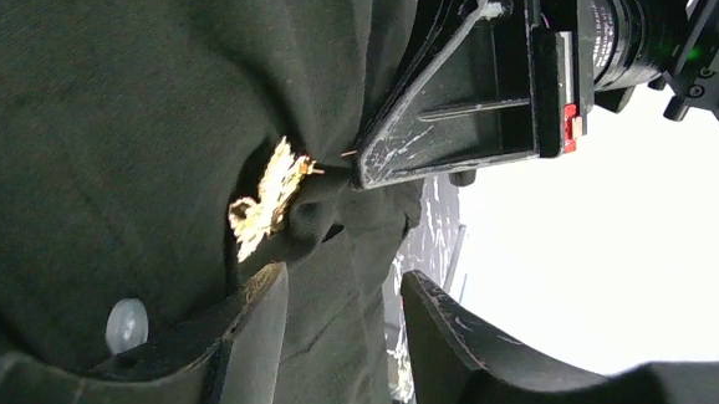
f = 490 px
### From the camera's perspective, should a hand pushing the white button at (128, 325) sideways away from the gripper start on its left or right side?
right

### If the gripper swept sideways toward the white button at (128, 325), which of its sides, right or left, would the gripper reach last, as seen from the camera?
left

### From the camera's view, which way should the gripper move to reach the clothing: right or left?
left

